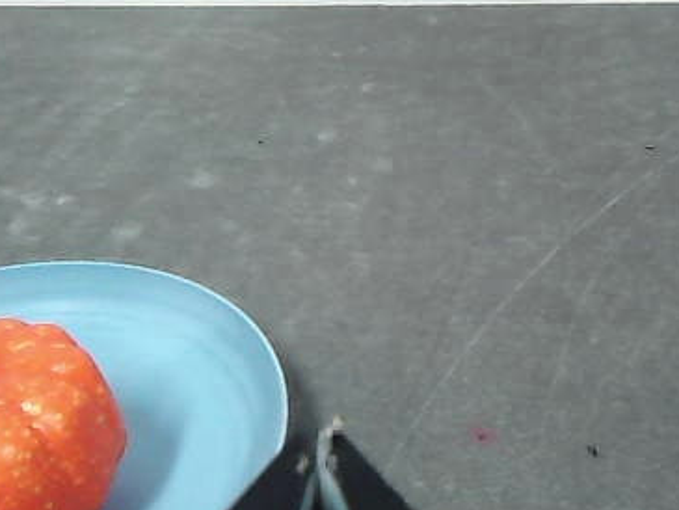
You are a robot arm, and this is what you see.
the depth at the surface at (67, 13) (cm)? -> 75.8cm
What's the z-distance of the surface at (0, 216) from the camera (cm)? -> 44.3cm
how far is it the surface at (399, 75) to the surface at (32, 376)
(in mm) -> 411mm
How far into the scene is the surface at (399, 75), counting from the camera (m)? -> 0.595m
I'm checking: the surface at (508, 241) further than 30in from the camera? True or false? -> false
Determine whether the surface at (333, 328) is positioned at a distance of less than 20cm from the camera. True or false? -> false
